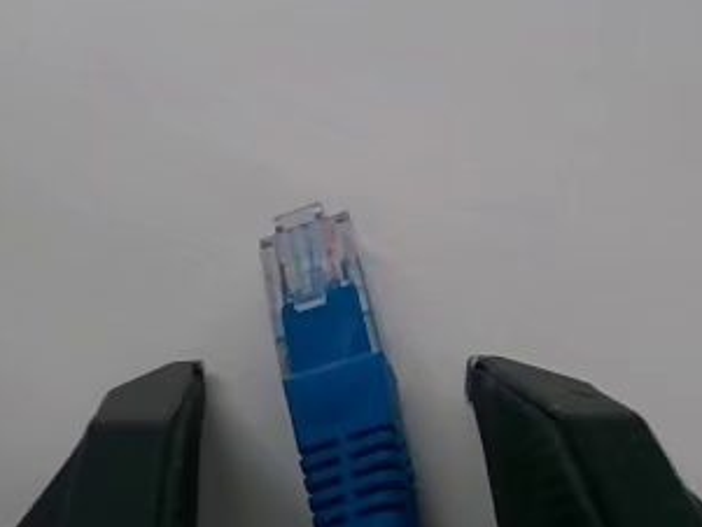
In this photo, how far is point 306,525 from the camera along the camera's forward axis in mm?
99

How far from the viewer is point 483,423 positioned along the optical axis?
0.289ft

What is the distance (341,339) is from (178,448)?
1.15 inches

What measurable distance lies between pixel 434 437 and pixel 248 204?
0.037m

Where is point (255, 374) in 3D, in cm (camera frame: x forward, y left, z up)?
(10.7, 1.1, -1.3)

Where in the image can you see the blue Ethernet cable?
(330, 425)

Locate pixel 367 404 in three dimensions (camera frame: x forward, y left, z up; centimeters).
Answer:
(9.5, -0.2, -1.4)

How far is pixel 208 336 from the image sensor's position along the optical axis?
10.9 centimetres

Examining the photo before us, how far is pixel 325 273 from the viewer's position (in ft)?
0.345

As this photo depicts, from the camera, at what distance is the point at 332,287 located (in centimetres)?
10.3

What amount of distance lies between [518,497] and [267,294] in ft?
0.135

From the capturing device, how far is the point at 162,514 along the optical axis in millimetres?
67

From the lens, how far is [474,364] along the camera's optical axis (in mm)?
100

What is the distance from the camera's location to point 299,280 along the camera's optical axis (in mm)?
105
